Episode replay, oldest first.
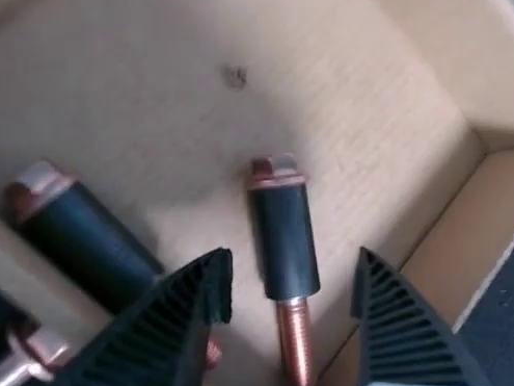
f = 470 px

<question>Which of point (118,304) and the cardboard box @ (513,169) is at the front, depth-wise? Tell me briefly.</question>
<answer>Closer: point (118,304)</answer>
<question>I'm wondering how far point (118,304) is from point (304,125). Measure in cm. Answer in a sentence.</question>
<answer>It comes to 9.3 cm.</answer>
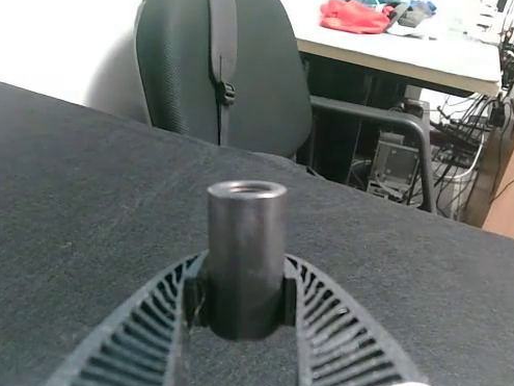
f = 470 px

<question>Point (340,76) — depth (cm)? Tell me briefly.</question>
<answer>About 120.5 cm from the camera.</answer>
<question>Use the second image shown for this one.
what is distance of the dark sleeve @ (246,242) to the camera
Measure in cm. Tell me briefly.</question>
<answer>11.9 cm from the camera.</answer>
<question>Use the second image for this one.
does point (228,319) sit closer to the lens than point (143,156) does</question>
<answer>Yes.</answer>
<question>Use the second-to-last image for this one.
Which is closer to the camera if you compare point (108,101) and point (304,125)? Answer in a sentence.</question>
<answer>Point (108,101) is nearer.</answer>
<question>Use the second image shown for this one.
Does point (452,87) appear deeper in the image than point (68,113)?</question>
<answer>Yes.</answer>
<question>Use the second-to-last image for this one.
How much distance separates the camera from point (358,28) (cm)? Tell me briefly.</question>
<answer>19.0 cm from the camera.</answer>
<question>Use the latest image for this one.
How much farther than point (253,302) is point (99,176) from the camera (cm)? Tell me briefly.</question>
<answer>Close to 28.0 cm.</answer>
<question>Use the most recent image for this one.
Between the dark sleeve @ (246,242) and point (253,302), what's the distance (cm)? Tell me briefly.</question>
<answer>Just about 1.6 cm.</answer>
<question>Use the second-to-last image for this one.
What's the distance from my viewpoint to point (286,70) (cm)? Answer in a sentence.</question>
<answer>It's about 17.9 cm away.</answer>
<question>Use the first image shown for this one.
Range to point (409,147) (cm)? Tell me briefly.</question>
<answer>Approximately 19.8 cm.</answer>
